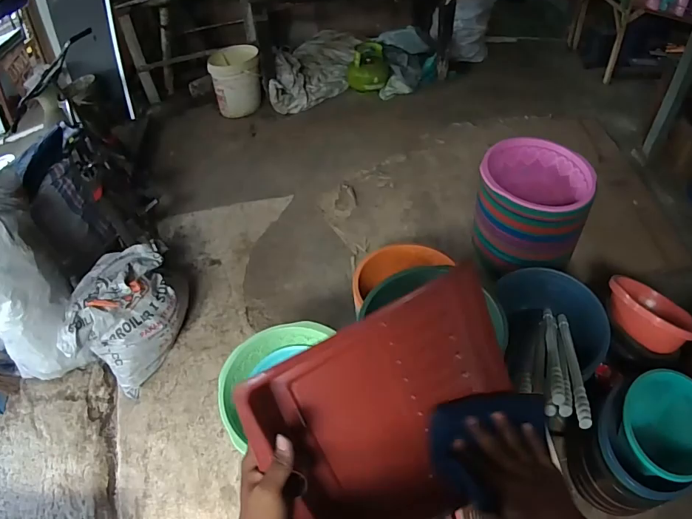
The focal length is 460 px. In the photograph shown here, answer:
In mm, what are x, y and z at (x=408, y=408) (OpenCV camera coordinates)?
(66, 162, 476)

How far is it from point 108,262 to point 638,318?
184.2 centimetres

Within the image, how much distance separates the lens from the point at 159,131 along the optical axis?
2541mm

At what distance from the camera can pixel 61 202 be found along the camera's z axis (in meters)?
1.598

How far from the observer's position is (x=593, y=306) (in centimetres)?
123.6

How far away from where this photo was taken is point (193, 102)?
8.569ft

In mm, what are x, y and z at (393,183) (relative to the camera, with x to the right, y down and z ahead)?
(219, -362, 2147)

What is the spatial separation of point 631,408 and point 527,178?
921mm

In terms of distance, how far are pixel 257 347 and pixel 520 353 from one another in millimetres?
719

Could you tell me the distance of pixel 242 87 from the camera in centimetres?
242.3

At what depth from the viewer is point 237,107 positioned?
2461 mm

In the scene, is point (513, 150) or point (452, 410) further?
point (513, 150)

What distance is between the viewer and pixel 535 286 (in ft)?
4.444

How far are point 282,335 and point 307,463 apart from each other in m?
0.789

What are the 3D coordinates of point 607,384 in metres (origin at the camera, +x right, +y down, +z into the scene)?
(0.803, 0.383, 1.207)

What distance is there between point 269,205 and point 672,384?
1.812 metres

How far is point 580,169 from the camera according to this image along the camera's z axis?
1.404m

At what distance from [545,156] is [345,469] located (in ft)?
4.625

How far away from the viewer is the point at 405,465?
1.541 ft
